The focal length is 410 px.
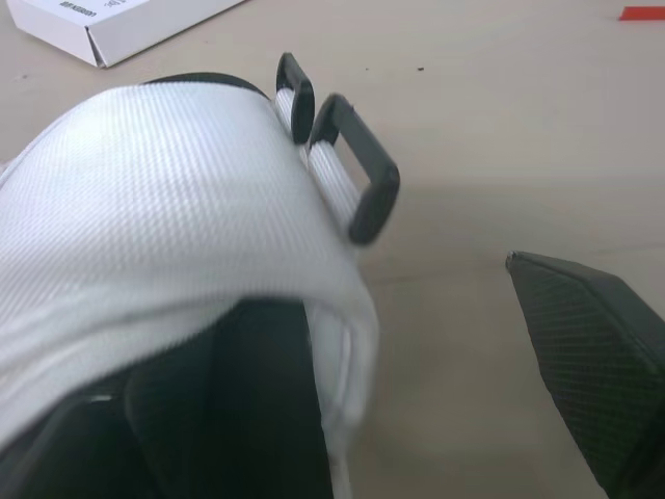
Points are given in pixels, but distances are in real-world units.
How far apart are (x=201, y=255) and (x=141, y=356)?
0.017 metres

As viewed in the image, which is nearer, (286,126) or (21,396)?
(21,396)

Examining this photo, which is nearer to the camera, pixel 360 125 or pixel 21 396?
pixel 21 396

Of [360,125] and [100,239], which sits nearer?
[100,239]

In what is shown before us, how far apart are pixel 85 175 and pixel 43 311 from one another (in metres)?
0.026

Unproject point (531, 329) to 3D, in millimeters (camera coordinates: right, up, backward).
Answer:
(43, -18, -89)

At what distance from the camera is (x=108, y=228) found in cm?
6.3

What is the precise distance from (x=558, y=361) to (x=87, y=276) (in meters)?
0.083

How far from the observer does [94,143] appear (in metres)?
0.081

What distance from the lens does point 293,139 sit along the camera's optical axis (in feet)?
0.325

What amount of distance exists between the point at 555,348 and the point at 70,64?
29.2cm

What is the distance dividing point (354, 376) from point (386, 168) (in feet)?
0.126

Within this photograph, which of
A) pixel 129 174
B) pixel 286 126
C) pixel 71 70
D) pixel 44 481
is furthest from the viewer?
pixel 71 70

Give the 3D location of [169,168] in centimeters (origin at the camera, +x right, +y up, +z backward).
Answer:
(-2.9, 1.4, -7.3)

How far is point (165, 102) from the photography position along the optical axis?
9.2cm

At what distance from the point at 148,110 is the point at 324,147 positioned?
0.129ft

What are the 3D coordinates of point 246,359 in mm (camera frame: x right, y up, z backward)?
(-13, -17, -64)

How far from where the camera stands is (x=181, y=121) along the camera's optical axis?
0.086m

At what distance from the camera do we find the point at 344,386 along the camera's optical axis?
7.6cm

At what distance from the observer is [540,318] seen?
8.5 centimetres

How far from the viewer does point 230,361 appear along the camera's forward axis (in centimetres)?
6.4

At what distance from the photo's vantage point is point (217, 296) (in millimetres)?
64

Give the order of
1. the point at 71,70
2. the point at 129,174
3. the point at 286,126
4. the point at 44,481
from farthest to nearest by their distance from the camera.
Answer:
the point at 71,70
the point at 286,126
the point at 129,174
the point at 44,481
